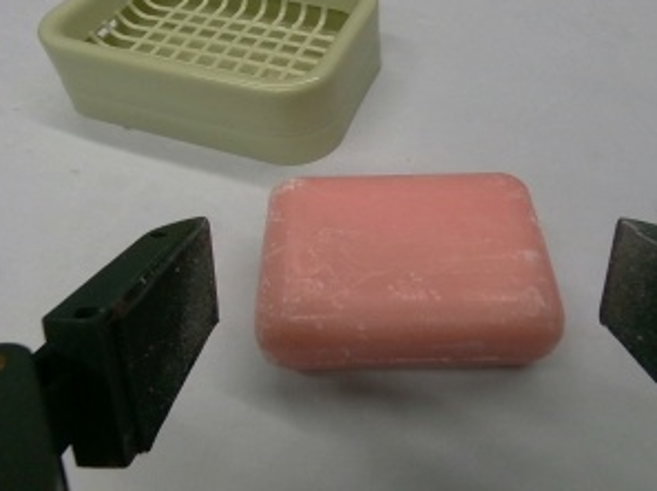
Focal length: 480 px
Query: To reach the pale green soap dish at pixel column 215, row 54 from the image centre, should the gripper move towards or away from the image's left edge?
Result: Towards.
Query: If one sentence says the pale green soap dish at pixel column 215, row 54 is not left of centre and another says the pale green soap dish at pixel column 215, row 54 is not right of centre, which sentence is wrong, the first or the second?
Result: The first.
